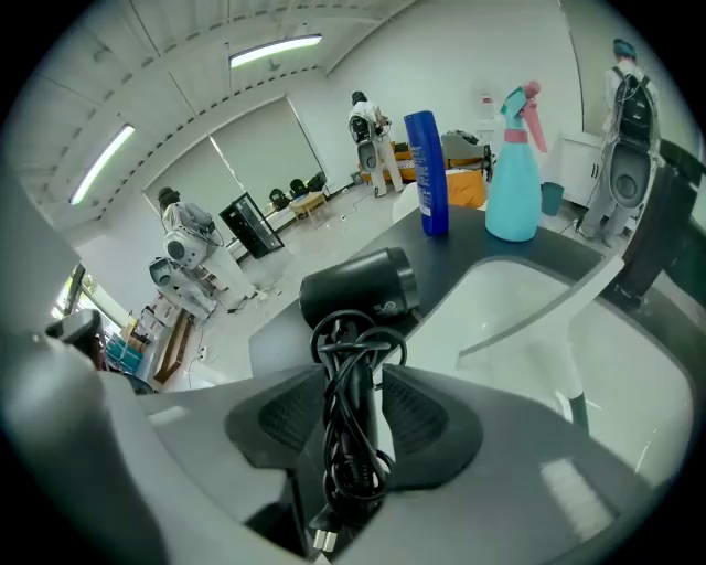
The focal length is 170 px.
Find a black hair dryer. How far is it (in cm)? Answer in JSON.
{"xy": [359, 289], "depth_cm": 15.0}
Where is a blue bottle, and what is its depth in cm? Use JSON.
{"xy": [426, 171], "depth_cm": 18.2}
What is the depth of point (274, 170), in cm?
313.6
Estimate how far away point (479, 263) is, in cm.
18.2
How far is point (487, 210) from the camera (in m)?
0.201
